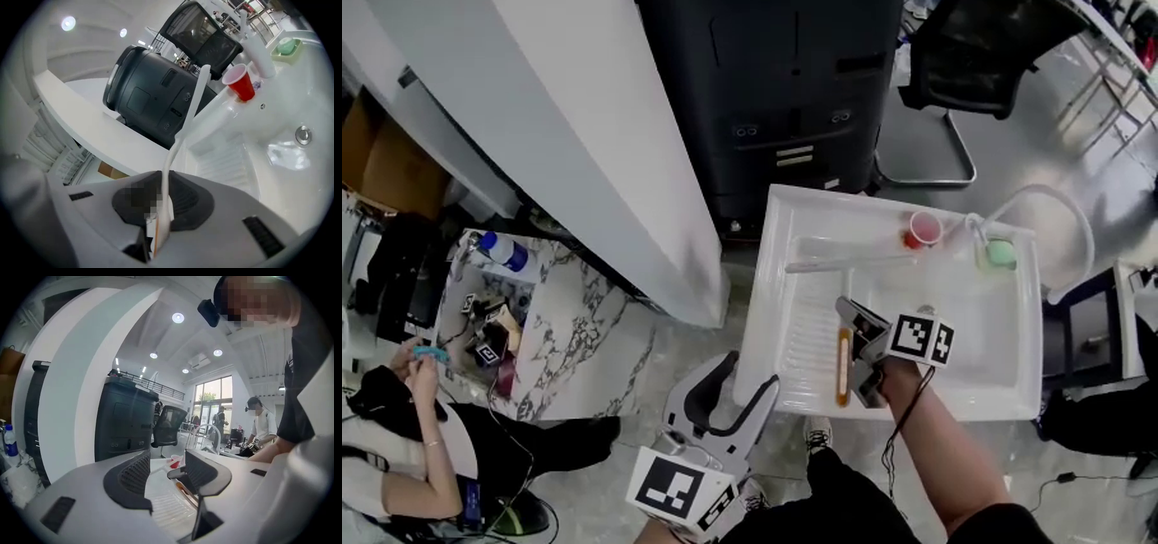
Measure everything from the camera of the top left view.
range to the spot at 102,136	37.8 centimetres
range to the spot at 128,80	41.7 centimetres
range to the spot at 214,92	50.6 centimetres
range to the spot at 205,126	27.1 centimetres
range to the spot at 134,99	47.3 centimetres
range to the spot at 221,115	22.5 centimetres
